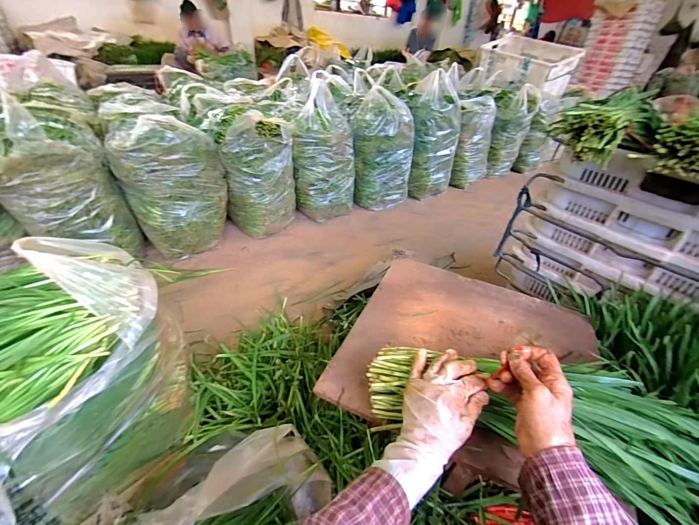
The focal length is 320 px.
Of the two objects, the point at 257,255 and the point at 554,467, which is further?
the point at 257,255

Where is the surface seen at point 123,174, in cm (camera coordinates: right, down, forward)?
(-76.8, -29.8, 108.7)

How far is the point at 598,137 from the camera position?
0.577 meters

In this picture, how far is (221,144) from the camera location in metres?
1.202

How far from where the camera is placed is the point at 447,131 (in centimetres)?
169.7

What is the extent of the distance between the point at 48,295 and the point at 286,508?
531 millimetres

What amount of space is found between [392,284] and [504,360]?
1.125 ft

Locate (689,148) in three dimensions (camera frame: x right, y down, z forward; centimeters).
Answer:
(52.9, -17.8, 49.9)

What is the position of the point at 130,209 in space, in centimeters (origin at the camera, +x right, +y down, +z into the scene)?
(-82.3, -20.0, 120.6)

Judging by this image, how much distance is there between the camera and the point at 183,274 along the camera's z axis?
116.8 cm

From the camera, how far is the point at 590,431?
0.394 meters

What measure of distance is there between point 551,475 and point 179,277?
3.859 feet

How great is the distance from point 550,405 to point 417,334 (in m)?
0.287

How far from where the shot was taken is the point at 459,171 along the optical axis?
6.397 feet

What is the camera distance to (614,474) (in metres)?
0.381

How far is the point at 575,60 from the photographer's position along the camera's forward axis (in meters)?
2.160

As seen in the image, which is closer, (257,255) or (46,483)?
(46,483)

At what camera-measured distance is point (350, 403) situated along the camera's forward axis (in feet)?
1.601

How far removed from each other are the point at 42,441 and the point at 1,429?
50mm

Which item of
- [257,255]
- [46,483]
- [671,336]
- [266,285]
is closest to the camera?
[46,483]

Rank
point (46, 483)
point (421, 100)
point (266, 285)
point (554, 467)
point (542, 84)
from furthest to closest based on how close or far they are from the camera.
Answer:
point (542, 84) → point (421, 100) → point (266, 285) → point (46, 483) → point (554, 467)

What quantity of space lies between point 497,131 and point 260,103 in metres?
1.420

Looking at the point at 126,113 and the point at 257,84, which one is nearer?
the point at 126,113
